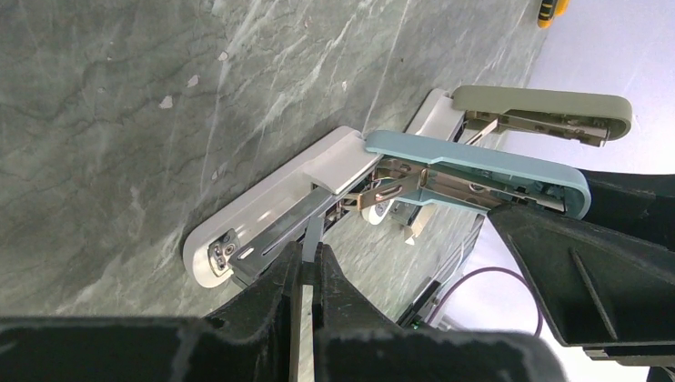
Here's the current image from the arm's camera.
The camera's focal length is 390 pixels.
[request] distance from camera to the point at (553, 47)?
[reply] Roughly 55.7 cm.
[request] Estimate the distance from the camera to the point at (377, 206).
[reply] 26.4 cm or so.
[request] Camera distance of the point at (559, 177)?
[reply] Roughly 17.1 cm.
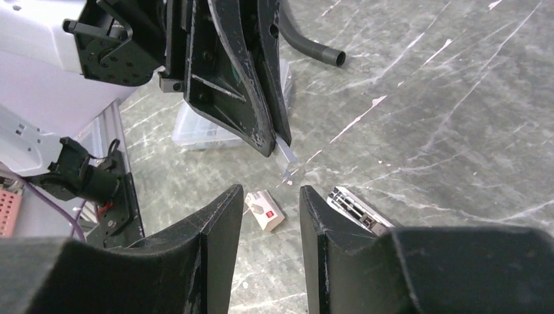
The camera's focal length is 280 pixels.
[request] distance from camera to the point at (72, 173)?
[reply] Roughly 46.0 cm.
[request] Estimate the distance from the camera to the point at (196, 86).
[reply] 19.8 cm or so.
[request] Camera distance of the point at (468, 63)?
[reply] Roughly 35.1 cm.
